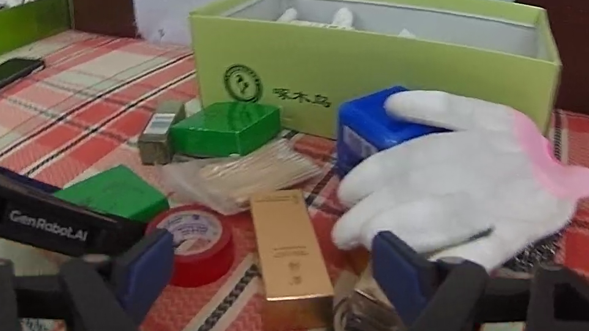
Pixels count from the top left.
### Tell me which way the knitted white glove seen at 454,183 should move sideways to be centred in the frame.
left

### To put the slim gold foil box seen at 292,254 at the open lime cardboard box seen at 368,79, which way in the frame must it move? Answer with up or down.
up

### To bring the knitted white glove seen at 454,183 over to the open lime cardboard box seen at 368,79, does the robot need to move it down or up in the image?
up

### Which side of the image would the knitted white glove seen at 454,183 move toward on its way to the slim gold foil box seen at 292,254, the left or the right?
left

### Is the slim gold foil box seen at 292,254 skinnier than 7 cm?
yes

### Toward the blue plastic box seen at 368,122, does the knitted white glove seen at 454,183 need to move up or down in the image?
up

